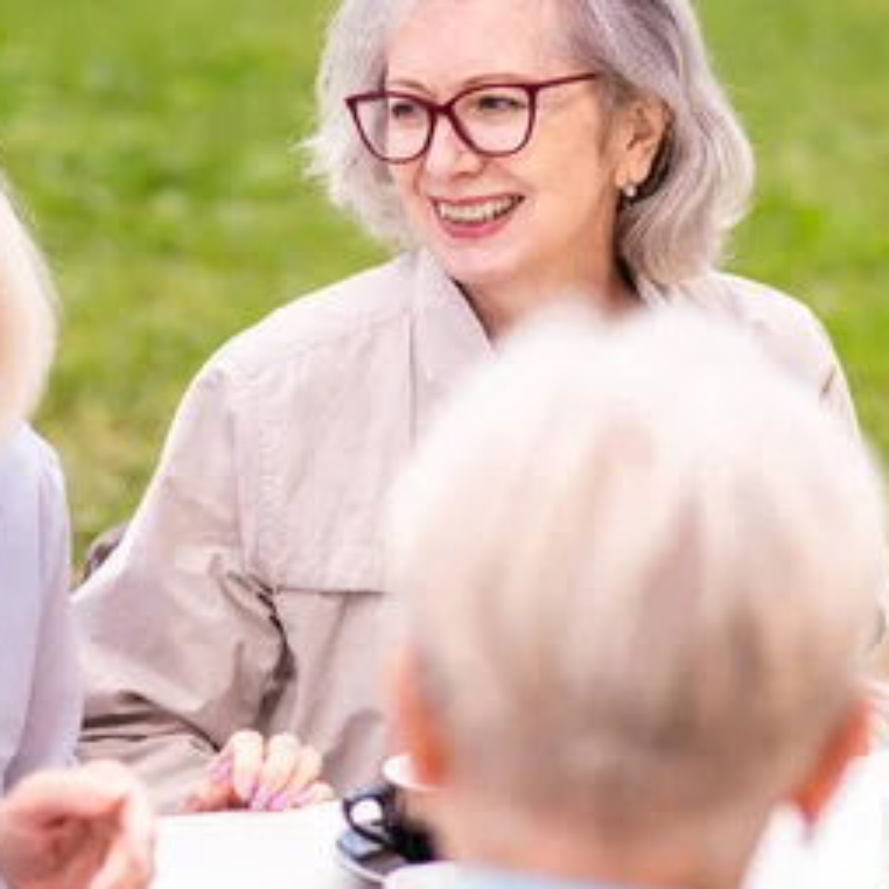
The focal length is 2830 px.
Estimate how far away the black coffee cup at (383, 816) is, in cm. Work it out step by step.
Opposite edges: (401, 754), (402, 863)
Physical size ≈ 11.4 cm
Size in pixels = √((402 - 401)² + (863 - 754)²) = 109 px
Depth = focal length · physical size / size in pixels = 2830 · 11.4 / 109 = 296.0 cm
